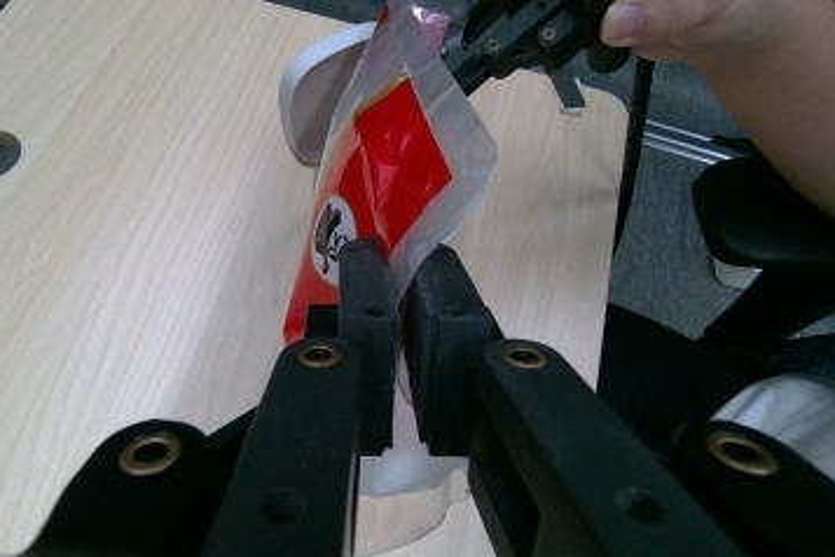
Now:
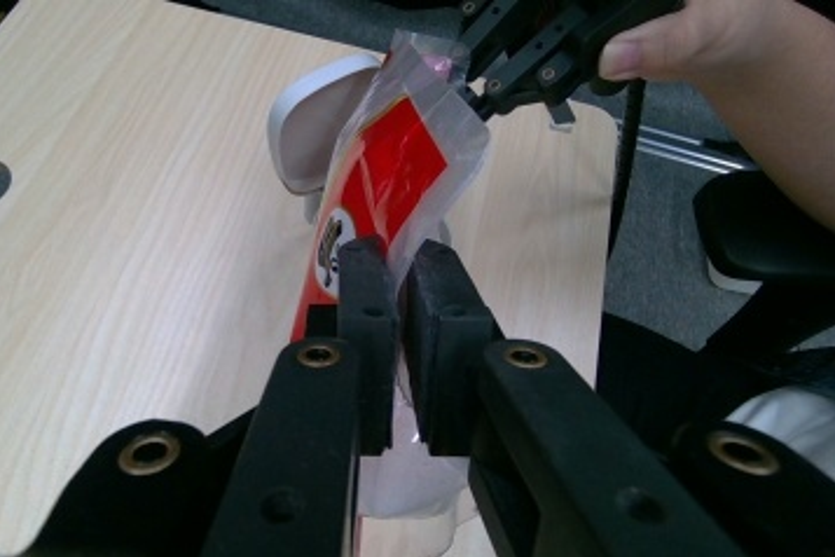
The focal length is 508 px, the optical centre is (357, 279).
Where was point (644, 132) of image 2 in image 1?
[652, 127]
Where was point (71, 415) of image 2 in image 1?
[77, 383]
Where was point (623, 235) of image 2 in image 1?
[629, 229]
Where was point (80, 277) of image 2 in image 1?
[88, 248]
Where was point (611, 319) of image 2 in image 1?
[615, 310]
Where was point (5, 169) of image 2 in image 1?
[16, 141]
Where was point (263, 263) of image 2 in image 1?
[269, 239]
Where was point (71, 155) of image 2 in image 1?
[80, 129]
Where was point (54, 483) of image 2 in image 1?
[60, 448]
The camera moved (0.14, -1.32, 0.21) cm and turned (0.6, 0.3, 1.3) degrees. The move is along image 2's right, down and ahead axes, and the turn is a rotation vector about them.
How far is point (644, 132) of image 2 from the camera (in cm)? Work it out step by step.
Same point in image 1: (652, 127)
Lens distortion: small
Without the rotation = (652, 127) rotated by (-0.6, -0.3, -1.3) degrees = (644, 127)
Shift in y = 127 − 132 = -5 px, too small to triangulate
Depth by eye ≈ 125.4 cm
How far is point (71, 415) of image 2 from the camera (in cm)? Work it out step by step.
Same point in image 1: (77, 383)
Lens distortion: small
Without the rotation = (77, 383) rotated by (-0.6, -0.3, -1.3) degrees = (75, 395)
Shift in y = 395 − 415 = -20 px
Pixels from centre = 395 − 279 = 116 px
Depth = (focal length × move down − pixels from centre × move ahead) ÷ shift = (508 × (-1.32) − 116 × 0.21) ÷ (-20) = (-670.56 − 24.36) ÷ (-20) = -694.92 ÷ (-20) = 34.7 cm
